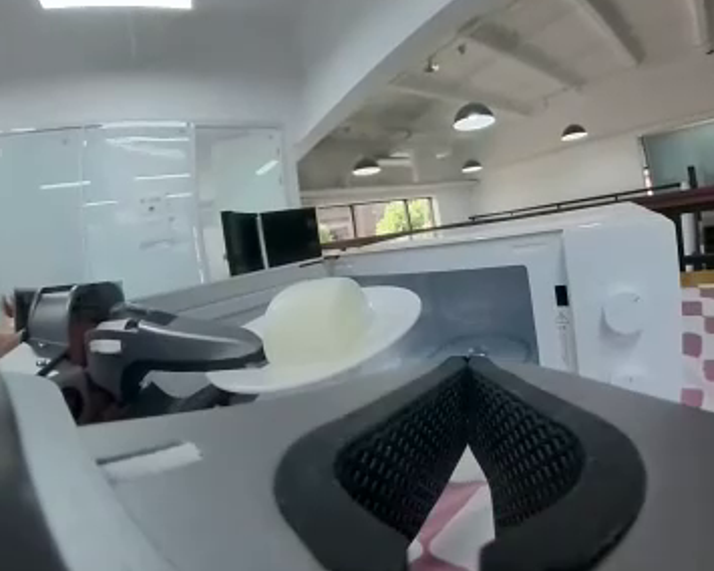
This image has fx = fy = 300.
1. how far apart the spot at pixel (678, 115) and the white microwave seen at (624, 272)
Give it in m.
5.36
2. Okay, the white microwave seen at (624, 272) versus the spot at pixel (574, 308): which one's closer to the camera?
white microwave seen at (624, 272)
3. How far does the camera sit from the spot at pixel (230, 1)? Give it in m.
2.32
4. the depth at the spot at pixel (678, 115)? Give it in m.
2.28
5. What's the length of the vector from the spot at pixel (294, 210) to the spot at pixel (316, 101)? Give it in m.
1.43
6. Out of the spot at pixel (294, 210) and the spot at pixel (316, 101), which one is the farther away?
spot at pixel (316, 101)
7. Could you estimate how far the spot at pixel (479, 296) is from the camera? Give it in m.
0.60
